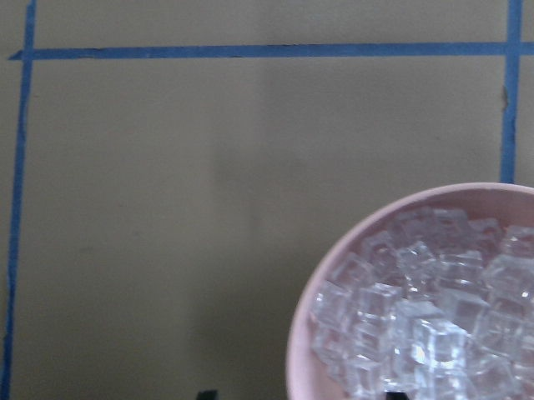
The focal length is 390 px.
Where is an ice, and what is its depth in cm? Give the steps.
Pixel: (462, 307)
Opposite edges: (441, 293), (479, 318)
Size in the image = √((479 - 441)² + (318 - 293)²) = 45 px
Physical size ≈ 2.7 cm
Depth = focal length · physical size / size in the image = 390 · 2.7 / 45 = 23.4 cm
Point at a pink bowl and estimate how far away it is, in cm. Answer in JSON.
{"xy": [509, 203], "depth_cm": 21.9}
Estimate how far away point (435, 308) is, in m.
0.24
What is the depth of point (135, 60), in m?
0.33
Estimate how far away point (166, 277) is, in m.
0.33
